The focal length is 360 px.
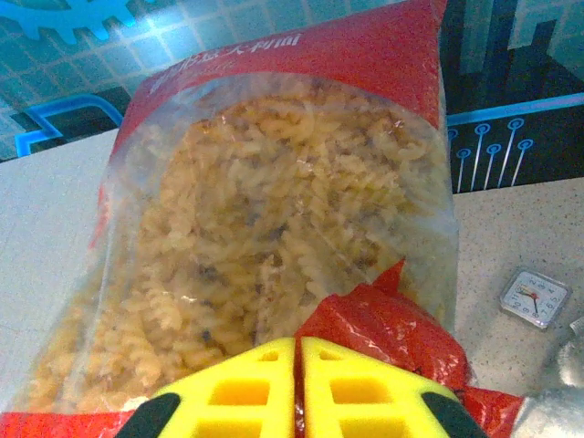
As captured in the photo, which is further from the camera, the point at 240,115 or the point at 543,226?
the point at 543,226

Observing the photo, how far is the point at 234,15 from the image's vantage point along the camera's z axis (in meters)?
0.336

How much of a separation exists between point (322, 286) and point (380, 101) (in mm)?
70

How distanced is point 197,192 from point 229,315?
4.4cm

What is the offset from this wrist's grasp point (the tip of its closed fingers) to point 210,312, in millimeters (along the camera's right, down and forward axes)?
(-26, -8, 14)

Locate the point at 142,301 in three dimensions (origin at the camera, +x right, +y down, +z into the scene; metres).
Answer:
(-0.046, 0.024, 0.110)

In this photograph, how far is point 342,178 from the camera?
4.80 inches

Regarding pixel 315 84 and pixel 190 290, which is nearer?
pixel 190 290

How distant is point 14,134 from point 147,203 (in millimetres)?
493

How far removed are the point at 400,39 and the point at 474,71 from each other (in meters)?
0.290

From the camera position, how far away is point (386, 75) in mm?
132

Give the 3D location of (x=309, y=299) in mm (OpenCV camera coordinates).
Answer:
(5, 23, 108)

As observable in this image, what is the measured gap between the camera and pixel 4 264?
208mm

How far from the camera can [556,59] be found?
358 millimetres

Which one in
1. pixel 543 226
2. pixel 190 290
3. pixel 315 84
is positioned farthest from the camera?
pixel 543 226

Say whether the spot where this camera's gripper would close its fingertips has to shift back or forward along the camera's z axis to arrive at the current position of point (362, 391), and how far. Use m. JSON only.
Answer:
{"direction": "back", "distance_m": 0.022}

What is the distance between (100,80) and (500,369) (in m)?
0.563

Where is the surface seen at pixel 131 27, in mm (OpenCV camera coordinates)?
(-160, -193, 350)

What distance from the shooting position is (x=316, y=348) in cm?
8.2

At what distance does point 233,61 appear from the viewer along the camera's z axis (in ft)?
0.488

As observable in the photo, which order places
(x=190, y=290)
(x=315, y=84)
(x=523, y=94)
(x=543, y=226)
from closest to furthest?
1. (x=190, y=290)
2. (x=315, y=84)
3. (x=523, y=94)
4. (x=543, y=226)

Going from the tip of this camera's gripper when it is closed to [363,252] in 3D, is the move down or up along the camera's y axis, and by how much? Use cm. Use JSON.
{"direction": "up", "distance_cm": 2.5}

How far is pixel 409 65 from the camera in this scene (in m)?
0.134

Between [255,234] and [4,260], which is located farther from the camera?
[4,260]

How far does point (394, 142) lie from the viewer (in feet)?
0.414

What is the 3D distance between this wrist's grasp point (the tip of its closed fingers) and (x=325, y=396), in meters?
0.032

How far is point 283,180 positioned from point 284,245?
23mm
